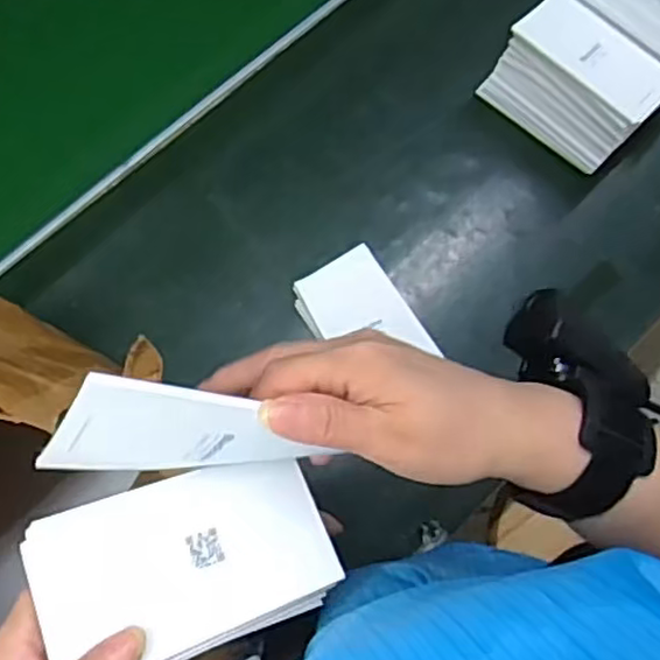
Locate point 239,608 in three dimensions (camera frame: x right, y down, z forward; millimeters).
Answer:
(-38, 116, 323)

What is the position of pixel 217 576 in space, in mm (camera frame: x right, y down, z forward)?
(-48, 104, 325)

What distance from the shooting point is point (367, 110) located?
0.635m

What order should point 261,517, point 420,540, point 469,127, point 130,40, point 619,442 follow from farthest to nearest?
1. point 130,40
2. point 469,127
3. point 420,540
4. point 261,517
5. point 619,442

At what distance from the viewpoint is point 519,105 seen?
2.051ft

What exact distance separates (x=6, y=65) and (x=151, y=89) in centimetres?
14.3

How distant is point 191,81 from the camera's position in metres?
0.674

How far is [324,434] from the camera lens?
11.27 inches

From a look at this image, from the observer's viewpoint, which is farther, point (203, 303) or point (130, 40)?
point (130, 40)

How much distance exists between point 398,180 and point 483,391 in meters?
0.354

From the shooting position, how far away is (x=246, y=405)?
0.936 feet

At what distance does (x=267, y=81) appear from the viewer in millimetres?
645

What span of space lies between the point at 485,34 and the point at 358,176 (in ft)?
0.541

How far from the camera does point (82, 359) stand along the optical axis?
524 mm

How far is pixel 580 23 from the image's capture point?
0.582 metres

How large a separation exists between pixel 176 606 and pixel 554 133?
0.482 metres

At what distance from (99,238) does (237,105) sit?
16.3cm

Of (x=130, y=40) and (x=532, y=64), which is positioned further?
(x=130, y=40)

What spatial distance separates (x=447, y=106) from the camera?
63.4 centimetres

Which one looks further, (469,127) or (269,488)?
(469,127)

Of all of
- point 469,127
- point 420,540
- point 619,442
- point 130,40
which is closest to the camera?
point 619,442

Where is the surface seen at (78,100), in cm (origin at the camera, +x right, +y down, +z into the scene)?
(-23.2, -21.2, 67.6)

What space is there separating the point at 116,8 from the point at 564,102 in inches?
17.31
